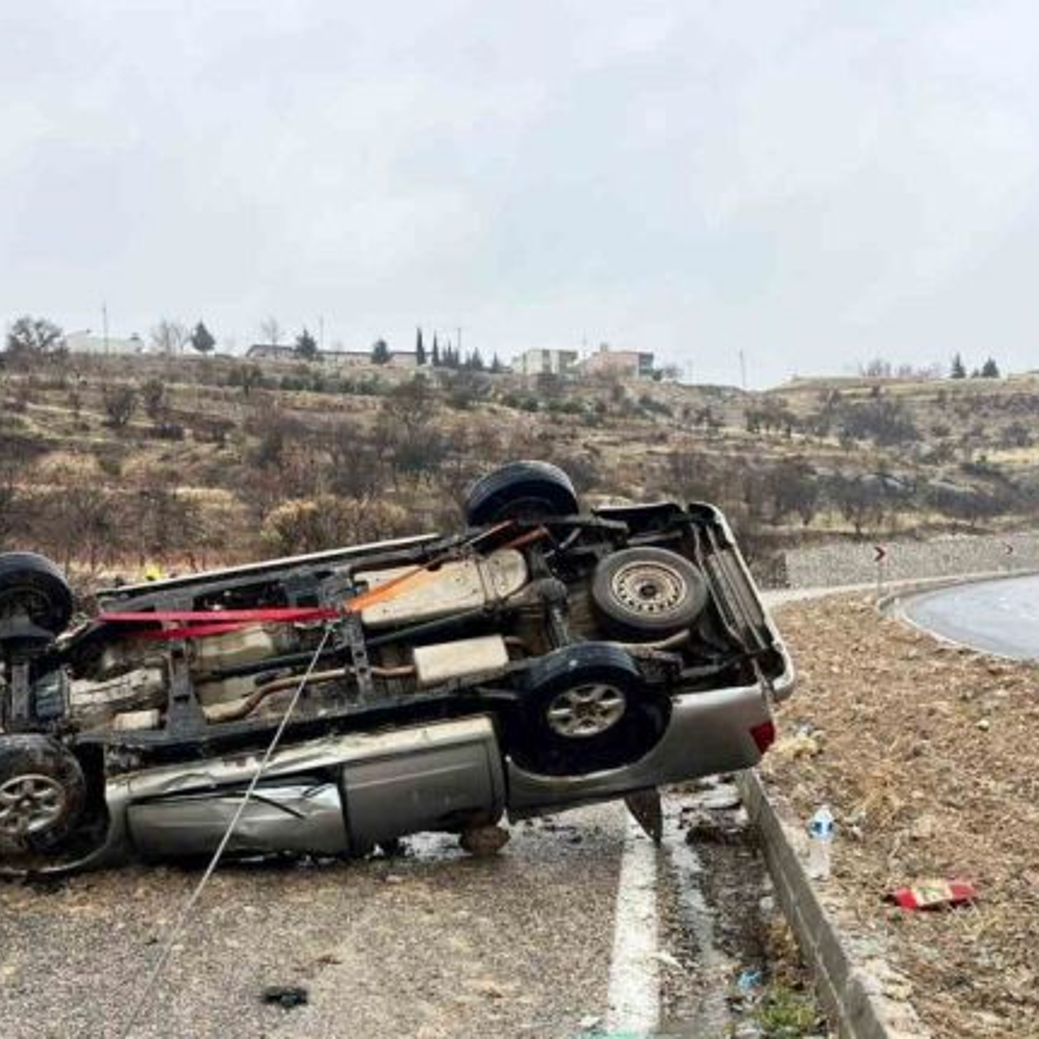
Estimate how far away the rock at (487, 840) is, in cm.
637.1
